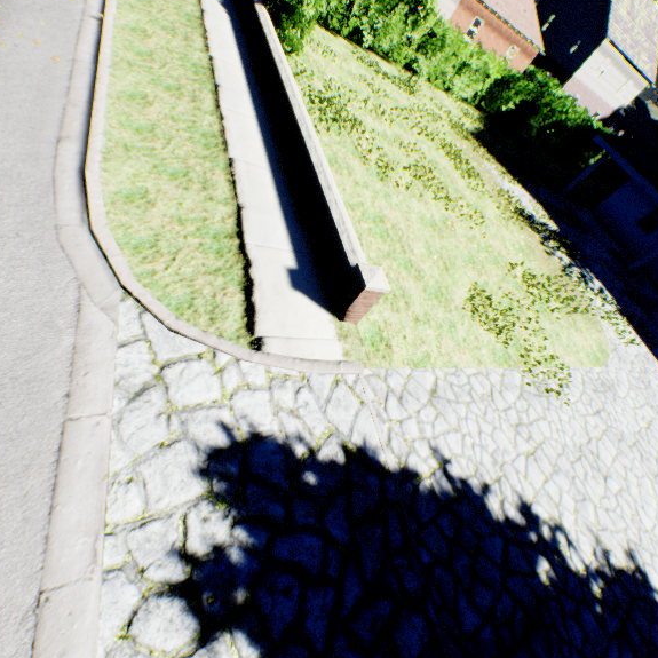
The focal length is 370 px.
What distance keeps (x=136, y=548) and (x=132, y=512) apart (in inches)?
11.7

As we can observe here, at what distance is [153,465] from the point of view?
352 cm

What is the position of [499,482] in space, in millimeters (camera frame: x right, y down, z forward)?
(2605, 2341, 5531)

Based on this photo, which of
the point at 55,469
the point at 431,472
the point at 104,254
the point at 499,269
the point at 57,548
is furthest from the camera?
the point at 499,269

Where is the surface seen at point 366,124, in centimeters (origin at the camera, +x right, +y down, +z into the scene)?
(120, -640, 1148)

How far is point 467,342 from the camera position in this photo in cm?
725

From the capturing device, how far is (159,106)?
6.69 metres

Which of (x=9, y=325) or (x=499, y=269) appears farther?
(x=499, y=269)

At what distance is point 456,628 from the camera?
3.99 m

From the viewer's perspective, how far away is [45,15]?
682 centimetres

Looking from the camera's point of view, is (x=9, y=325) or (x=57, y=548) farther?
(x=9, y=325)

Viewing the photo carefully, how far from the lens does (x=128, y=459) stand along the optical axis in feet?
11.3

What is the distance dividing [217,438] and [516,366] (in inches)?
249

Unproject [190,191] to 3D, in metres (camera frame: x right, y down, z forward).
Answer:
(-2.17, -2.16, 5.81)

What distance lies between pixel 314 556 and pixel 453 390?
364cm

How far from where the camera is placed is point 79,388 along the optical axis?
3.61 metres

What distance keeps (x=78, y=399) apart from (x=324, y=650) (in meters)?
3.25

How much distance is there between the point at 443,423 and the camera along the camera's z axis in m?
5.67

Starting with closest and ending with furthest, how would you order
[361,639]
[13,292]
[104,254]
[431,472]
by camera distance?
[361,639] → [13,292] → [104,254] → [431,472]

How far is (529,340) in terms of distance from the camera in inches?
332

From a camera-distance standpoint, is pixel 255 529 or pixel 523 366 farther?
pixel 523 366

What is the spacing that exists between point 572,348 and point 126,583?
33.9ft

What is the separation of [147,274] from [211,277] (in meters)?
0.79
